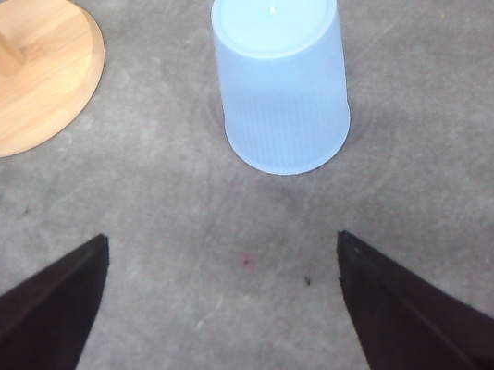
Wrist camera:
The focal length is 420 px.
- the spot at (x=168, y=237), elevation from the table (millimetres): 0
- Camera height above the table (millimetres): 255
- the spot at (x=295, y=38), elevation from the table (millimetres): 106
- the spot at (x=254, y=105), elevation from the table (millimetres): 74
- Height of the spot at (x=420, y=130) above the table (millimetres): 0
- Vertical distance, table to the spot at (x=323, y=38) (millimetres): 104
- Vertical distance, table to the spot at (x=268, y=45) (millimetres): 106
